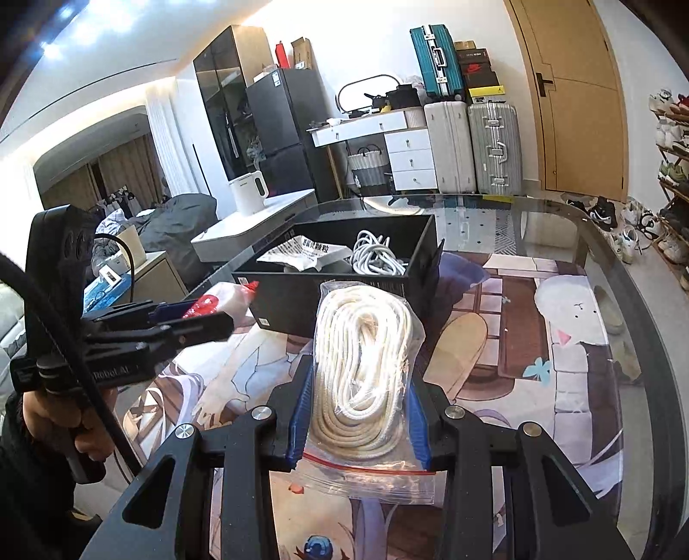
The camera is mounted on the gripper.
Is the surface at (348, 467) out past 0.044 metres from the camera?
Yes
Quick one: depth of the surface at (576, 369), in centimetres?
14.7 centimetres
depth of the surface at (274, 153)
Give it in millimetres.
2175 millimetres
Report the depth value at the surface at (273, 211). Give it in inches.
47.6 inches
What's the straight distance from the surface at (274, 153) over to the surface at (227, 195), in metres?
1.074 metres
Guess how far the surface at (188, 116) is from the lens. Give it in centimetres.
224.8 centimetres
